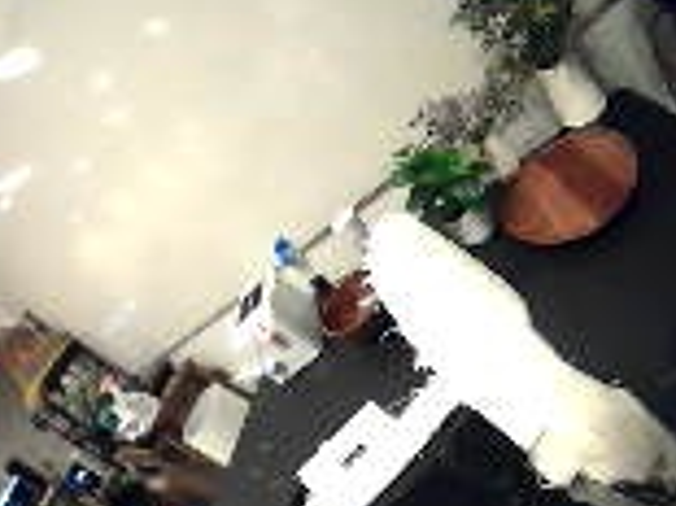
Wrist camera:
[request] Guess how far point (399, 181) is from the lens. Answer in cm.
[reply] From the lens, point (399, 181) is about 63.9 cm away.
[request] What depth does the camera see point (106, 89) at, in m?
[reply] The z-distance from the camera to point (106, 89) is 0.746 m.
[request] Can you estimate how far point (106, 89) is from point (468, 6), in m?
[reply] The Euclidean distance from point (468, 6) to point (106, 89) measures 0.946 m.
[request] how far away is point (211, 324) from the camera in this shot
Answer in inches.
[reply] The camera sees point (211, 324) at a depth of 53.5 in.
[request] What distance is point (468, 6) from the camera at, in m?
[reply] The z-distance from the camera to point (468, 6) is 0.489 m.
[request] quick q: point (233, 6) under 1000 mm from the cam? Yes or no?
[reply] Yes
